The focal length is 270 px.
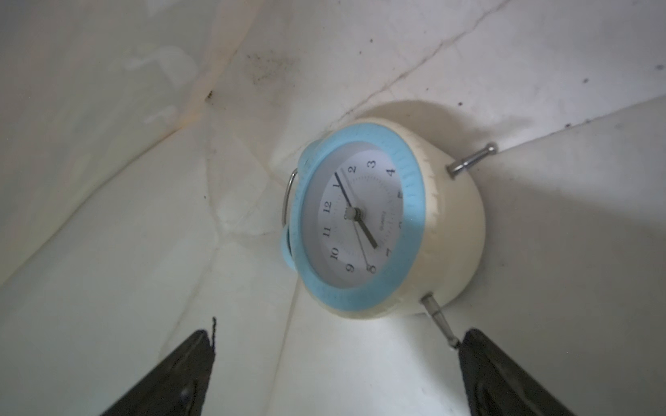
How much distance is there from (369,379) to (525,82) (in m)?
0.15

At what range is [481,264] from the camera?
5.00 inches

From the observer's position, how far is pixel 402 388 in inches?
5.20

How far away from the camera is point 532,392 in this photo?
68 millimetres

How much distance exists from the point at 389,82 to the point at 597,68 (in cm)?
8.4

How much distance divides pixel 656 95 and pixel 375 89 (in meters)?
0.11

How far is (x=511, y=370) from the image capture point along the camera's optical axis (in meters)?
0.07

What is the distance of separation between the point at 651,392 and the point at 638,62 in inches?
4.10

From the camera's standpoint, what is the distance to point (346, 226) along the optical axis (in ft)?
0.41

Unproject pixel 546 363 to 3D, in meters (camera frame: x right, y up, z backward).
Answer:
(0.079, -0.054, -0.102)

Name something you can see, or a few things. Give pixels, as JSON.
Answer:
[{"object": "alarm clock", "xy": [372, 222]}]

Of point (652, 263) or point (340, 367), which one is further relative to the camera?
point (340, 367)

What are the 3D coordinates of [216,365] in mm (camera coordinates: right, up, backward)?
(-75, -94, -180)

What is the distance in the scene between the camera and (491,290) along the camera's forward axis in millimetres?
121

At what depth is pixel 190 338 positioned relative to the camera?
0.296 ft

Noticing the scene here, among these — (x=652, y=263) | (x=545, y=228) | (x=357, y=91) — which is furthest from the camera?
(x=357, y=91)

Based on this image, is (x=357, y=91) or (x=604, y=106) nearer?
(x=604, y=106)

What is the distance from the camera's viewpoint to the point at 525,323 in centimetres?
11.0
